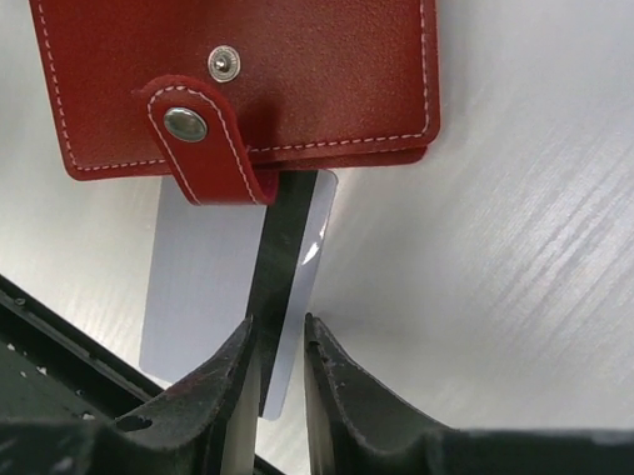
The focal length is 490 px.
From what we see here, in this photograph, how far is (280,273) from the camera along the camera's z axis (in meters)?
0.15

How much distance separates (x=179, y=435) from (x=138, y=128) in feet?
0.30

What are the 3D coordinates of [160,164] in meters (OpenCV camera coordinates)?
(-0.043, -0.020, 0.133)

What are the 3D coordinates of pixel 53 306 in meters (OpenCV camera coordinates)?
(-0.097, 0.026, 0.175)

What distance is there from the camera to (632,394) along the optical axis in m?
0.13

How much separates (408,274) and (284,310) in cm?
4.0

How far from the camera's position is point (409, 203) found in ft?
0.44

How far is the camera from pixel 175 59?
0.13 m

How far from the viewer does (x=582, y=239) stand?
0.413ft

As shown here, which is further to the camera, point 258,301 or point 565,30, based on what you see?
point 258,301

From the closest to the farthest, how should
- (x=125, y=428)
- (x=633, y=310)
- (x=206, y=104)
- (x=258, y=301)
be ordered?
(x=125, y=428) → (x=206, y=104) → (x=633, y=310) → (x=258, y=301)

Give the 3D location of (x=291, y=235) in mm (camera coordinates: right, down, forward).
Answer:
(-8, 0, 145)

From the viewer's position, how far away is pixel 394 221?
0.448 feet

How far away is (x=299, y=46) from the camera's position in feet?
0.39

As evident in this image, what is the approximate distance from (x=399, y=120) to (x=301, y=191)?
0.119 ft

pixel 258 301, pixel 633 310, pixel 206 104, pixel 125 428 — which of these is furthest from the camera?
pixel 258 301

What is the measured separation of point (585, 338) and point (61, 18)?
0.534 ft

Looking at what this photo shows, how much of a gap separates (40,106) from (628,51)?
16.6 cm

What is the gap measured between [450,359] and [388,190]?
0.05 metres

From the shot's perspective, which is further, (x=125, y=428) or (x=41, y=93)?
(x=41, y=93)

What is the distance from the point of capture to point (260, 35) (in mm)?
120

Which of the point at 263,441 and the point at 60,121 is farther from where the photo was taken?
the point at 263,441

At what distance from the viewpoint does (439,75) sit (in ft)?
0.41
